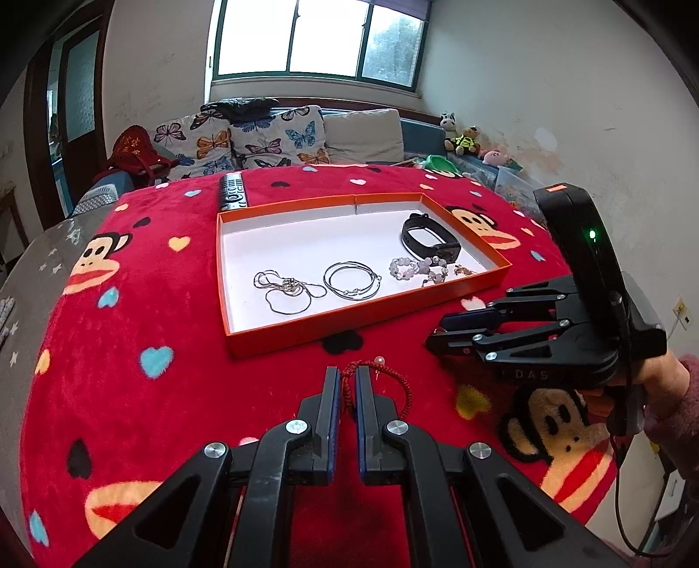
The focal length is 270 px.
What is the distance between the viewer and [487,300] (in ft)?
0.865

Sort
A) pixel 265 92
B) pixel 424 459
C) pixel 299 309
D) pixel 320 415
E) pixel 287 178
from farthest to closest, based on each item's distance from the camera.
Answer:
1. pixel 265 92
2. pixel 287 178
3. pixel 299 309
4. pixel 320 415
5. pixel 424 459

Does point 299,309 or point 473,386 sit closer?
point 473,386

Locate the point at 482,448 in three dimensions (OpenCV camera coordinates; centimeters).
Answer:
(4.1, 4.4, 6.8)

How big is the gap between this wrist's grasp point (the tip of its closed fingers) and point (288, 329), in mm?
69

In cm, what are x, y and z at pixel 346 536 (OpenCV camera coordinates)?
(-0.2, 12.7, 10.8)

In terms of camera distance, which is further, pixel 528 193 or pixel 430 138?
pixel 430 138

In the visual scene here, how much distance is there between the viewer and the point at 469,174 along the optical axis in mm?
1483

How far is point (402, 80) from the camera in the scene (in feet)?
6.856

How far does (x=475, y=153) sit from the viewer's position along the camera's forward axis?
177.4 centimetres

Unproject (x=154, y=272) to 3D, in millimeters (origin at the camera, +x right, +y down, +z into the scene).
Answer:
(-210, -35, 233)

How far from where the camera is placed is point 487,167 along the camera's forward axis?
1609 millimetres

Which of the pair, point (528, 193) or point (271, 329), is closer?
point (271, 329)

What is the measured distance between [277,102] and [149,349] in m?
1.761

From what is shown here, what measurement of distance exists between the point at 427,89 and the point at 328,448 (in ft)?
10.300

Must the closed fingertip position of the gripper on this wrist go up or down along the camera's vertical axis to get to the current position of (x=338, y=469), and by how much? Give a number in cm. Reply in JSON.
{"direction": "down", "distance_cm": 6.1}

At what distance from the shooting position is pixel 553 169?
127.5 centimetres

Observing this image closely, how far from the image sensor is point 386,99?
2112 mm

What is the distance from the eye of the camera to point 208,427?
142 mm

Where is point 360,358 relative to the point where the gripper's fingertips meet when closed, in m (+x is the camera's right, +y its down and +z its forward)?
(0.008, 0.005, 0.067)

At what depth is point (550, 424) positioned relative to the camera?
6.47 inches

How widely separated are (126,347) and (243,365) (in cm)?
11.2

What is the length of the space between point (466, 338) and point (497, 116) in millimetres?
2312

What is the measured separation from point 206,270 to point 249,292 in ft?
0.207

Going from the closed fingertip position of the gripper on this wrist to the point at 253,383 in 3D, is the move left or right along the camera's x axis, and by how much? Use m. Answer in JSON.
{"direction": "left", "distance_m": 0.066}

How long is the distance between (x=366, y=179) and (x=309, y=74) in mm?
2289

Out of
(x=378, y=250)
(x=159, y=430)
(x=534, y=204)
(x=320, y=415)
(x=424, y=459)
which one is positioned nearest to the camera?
(x=424, y=459)
